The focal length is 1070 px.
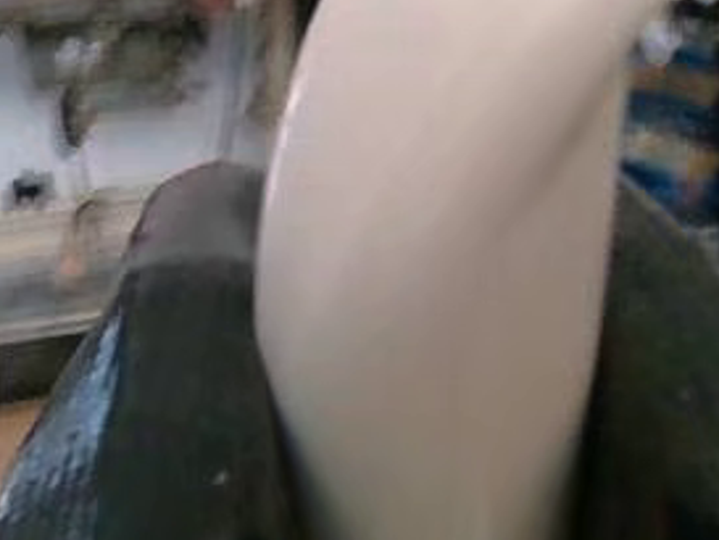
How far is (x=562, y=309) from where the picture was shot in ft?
0.200

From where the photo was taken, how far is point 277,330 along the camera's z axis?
0.206 feet

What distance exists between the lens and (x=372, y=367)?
0.196ft

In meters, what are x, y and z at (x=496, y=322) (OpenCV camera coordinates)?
(0.008, 0.003, 0.059)

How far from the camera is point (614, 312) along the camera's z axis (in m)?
0.070

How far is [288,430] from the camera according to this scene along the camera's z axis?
0.209 feet

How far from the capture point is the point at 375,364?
6.0 centimetres

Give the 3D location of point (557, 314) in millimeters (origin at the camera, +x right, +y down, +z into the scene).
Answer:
(11, 2, 61)

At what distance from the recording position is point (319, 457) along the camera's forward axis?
6.4cm

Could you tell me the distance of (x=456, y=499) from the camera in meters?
0.065

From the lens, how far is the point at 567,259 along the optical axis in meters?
0.060
